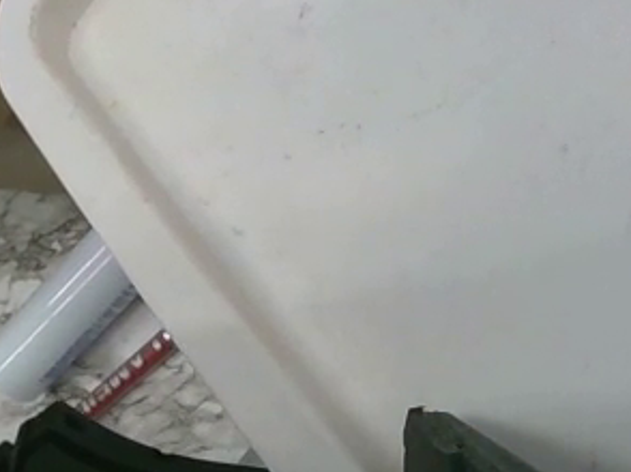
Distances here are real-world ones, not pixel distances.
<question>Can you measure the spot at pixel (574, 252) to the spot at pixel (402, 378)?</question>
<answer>About 37mm.</answer>
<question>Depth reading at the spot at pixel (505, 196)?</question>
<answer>About 155mm.</answer>
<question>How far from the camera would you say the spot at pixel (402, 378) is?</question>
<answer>About 156mm.</answer>
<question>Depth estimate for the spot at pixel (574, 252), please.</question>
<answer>About 148mm.</answer>
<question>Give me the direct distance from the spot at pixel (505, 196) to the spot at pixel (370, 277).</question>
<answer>About 29mm.</answer>
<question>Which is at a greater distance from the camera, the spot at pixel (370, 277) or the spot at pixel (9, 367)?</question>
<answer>The spot at pixel (9, 367).</answer>
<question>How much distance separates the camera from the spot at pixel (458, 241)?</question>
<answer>About 157mm.</answer>
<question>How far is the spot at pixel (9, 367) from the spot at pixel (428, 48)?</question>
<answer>About 365mm.</answer>
